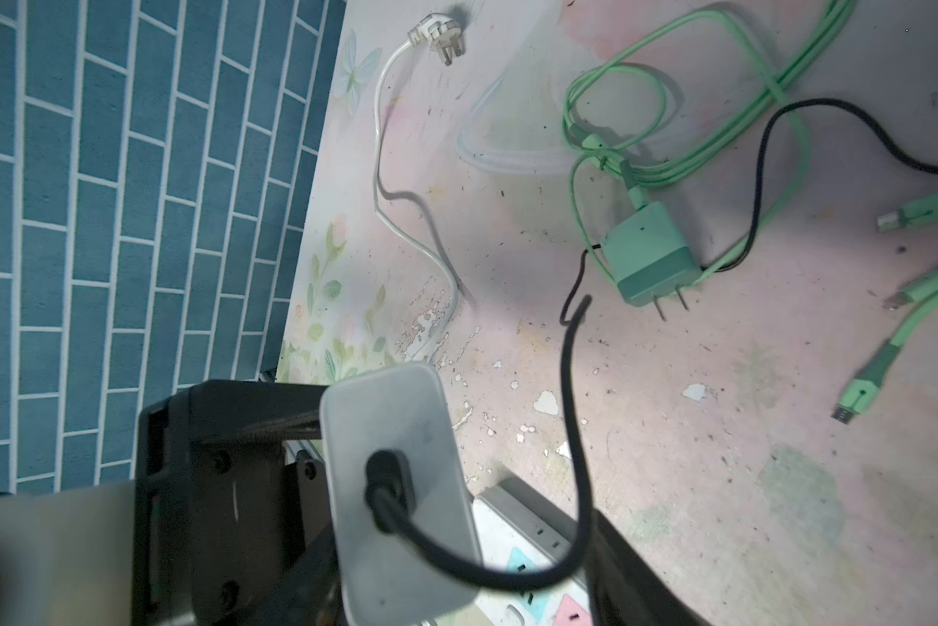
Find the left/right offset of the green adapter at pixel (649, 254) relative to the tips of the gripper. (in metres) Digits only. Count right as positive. 0.111
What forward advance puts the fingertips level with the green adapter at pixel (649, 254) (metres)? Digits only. 0.137
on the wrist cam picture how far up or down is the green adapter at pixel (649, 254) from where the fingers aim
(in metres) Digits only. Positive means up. 0.031
